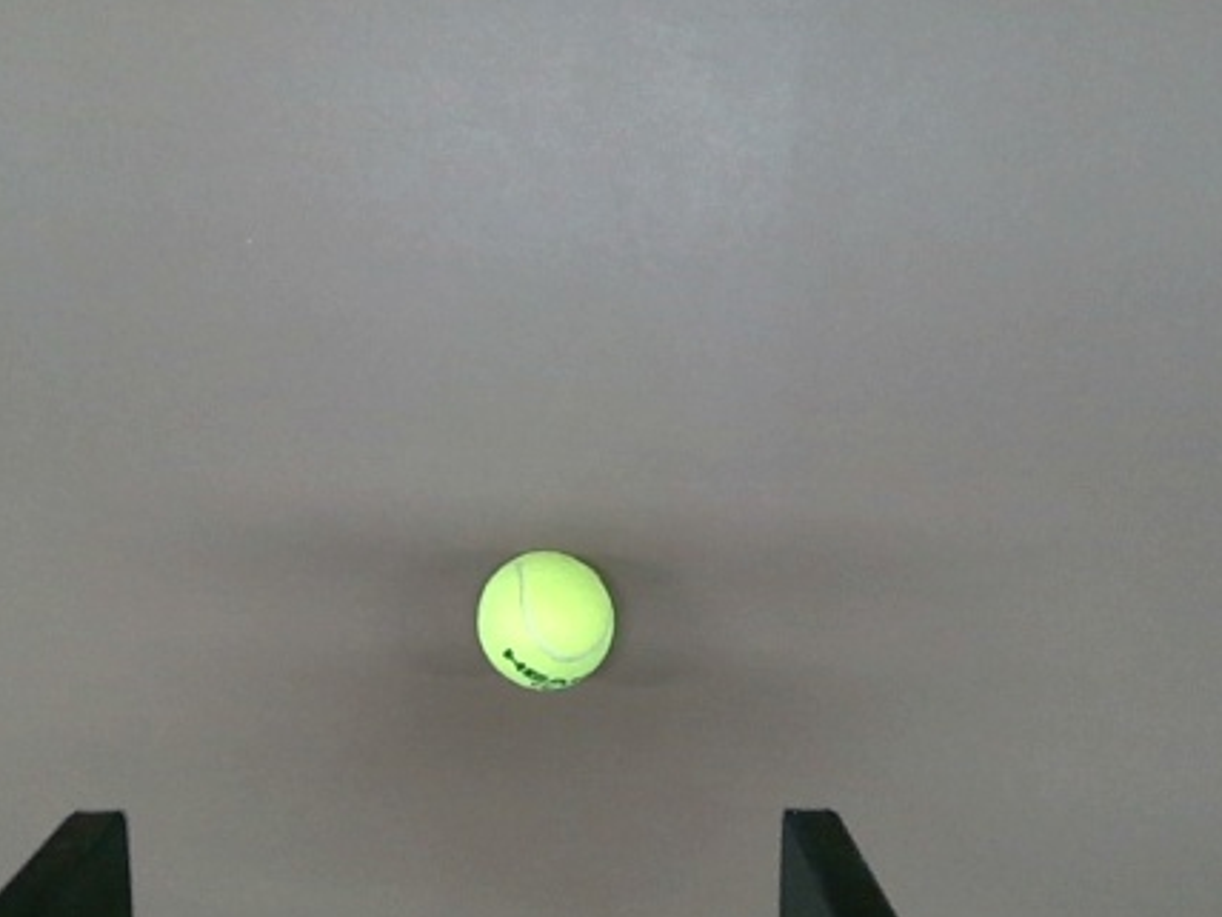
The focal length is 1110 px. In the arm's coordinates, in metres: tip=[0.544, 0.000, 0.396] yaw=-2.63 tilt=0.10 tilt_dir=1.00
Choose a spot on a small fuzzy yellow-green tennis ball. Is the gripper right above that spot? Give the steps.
Small fuzzy yellow-green tennis ball: pixel (549, 609)
Spot straight below the gripper: (581, 429)
Error right in the picture ≈ -0.012 m
Error up in the picture ≈ -0.073 m
Picture right, in the arm's axes = (cos(yaw), sin(yaw)) = (cos(-2.63), sin(-2.63)) = (-0.872, -0.490)
Picture up, in the arm's axes = (-sin(yaw), cos(yaw)) = (0.490, -0.872)
Move = error right · picture right + error up · picture up = -0.012 · (-0.872, -0.490) + (-0.073) · (0.490, -0.872) = (-0.025, 0.070) m
Goal = tip + move = (0.544, 0.000) + (-0.025, 0.070) = (0.519, 0.070) m
Distance to move = √((-0.025)² + 0.070²) = 0.074 m
Lined up (within 0.02 m)? 0.074 ≥ 0.02, so no
